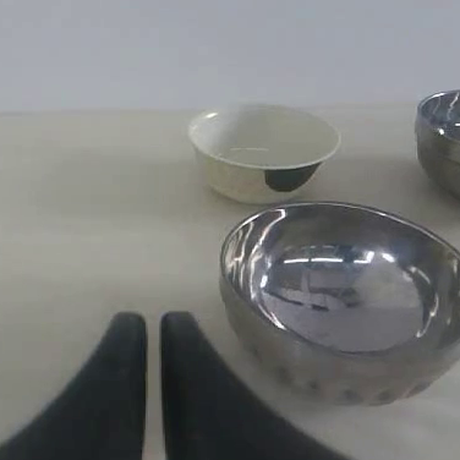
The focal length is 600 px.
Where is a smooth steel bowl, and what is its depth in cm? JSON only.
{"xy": [352, 301], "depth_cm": 34.1}
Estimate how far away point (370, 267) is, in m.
0.361
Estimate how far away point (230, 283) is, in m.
0.321
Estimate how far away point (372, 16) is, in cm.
63.2
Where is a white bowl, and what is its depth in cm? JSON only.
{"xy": [258, 151], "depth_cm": 56.6}
